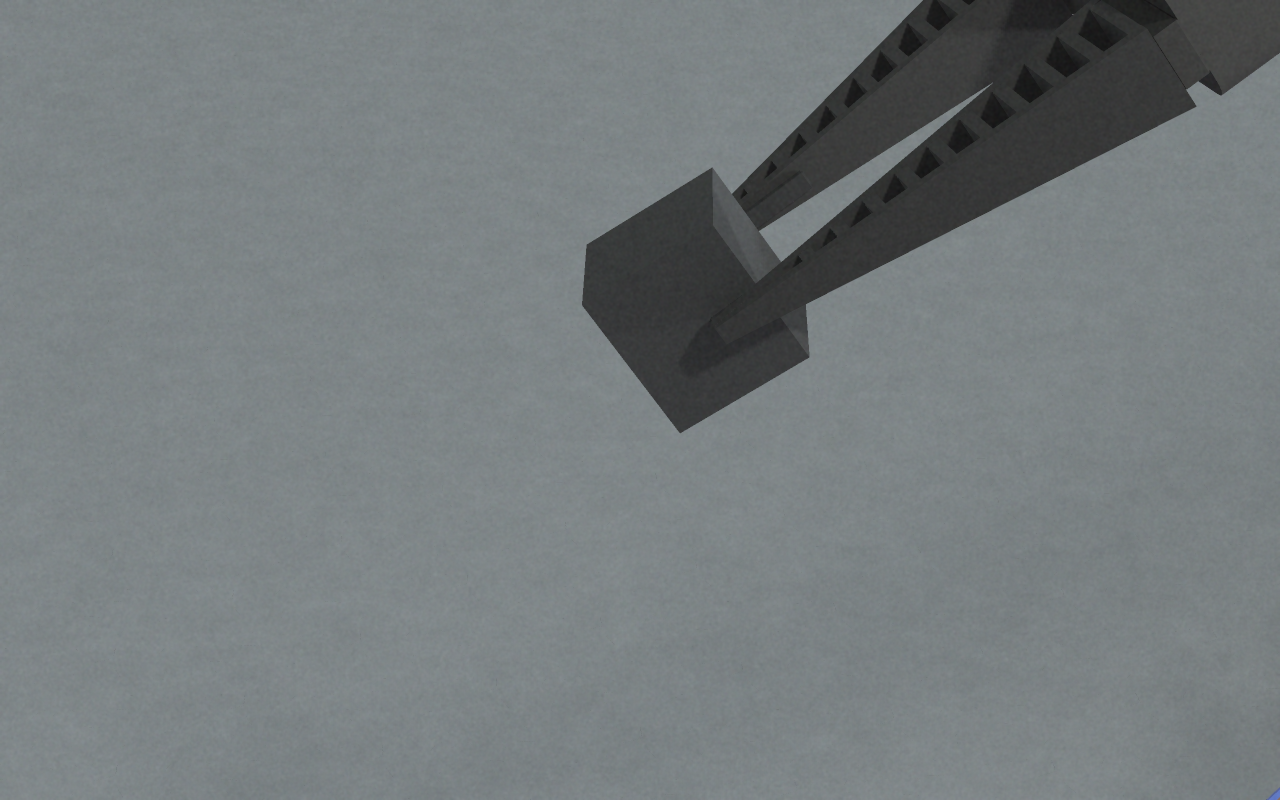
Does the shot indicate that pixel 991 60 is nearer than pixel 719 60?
Yes

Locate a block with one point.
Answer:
(678, 294)

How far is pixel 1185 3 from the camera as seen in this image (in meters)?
0.539

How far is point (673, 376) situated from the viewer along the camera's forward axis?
580 mm

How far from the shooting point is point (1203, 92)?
16.132 feet

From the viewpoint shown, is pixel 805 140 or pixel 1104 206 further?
pixel 1104 206

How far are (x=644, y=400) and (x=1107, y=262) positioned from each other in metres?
0.826

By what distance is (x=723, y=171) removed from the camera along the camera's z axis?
448.1 cm

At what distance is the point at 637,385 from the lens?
3654 millimetres

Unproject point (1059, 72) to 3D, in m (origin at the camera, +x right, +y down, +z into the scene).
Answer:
(0.076, -0.060, 0.548)

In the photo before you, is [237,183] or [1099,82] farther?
[237,183]

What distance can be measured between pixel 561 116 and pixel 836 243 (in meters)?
4.215

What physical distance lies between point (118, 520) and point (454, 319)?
72.7cm

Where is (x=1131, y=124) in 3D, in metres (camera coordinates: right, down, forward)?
(0.089, -0.050, 0.545)

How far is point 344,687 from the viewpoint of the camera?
289.5 centimetres

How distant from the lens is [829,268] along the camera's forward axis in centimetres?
55.9

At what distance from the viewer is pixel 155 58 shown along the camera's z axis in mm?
5051
